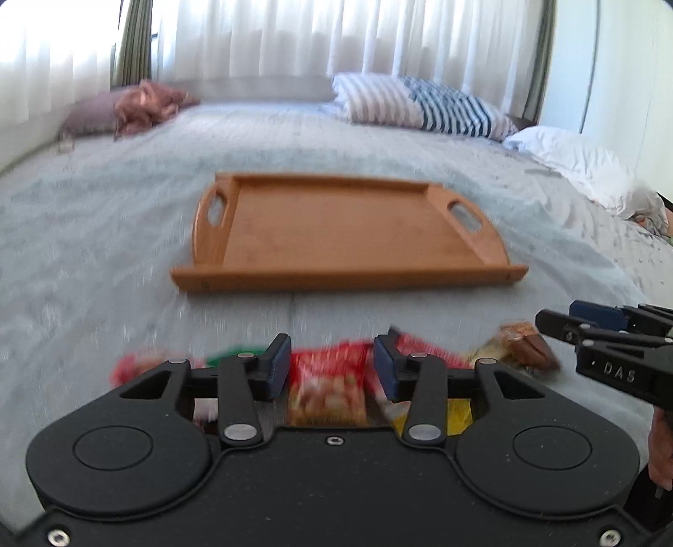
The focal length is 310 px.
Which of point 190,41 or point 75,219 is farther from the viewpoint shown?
point 190,41

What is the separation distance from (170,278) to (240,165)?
0.31 meters

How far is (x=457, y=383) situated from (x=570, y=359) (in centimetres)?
24.5

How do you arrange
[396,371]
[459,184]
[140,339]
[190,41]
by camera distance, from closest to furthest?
[396,371]
[140,339]
[459,184]
[190,41]

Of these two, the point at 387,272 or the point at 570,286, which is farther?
the point at 570,286

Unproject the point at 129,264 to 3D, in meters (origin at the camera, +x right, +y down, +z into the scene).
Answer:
(-0.214, 0.000, 0.276)

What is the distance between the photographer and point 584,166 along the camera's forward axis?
903mm

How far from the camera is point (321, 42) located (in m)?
1.31

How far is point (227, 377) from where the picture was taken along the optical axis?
0.09m

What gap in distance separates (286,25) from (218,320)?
161.2 cm

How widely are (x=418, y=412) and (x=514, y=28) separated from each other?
6.988ft

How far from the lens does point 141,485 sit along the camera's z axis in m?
0.04

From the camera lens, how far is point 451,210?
45.2cm

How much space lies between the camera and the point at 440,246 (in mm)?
371

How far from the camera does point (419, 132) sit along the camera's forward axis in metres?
1.11

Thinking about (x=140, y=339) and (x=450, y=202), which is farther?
(x=450, y=202)

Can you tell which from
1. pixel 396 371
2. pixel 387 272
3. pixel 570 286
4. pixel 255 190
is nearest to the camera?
pixel 396 371

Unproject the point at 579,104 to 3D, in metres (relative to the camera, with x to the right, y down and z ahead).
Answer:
(1.232, -0.807, 1.061)

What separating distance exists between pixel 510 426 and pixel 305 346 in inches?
7.44

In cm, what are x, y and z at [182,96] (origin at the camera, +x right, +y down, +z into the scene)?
(-72.8, -80.0, 121.1)

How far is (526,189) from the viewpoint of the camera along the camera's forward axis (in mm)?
708

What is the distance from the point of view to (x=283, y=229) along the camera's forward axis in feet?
1.19

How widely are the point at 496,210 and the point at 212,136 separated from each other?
0.72m
